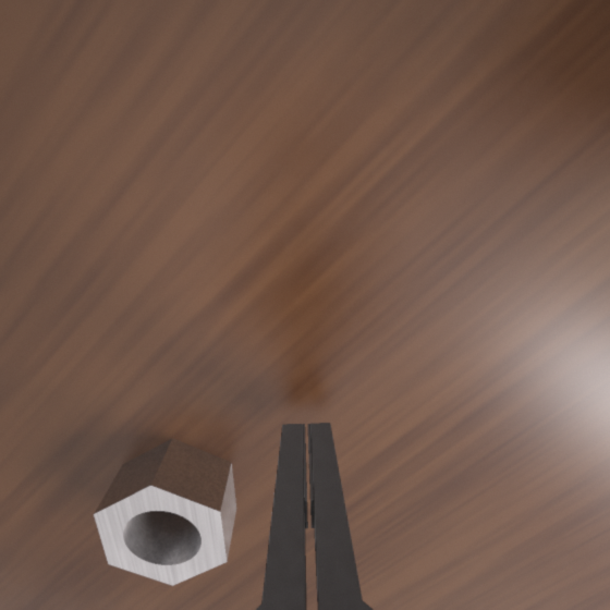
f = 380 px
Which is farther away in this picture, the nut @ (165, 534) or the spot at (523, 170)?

The nut @ (165, 534).

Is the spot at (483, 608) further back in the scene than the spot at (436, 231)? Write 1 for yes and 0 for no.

1

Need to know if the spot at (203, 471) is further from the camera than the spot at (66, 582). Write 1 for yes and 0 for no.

0

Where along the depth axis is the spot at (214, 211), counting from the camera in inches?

4.0 inches.

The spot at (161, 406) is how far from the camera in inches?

4.9 inches.

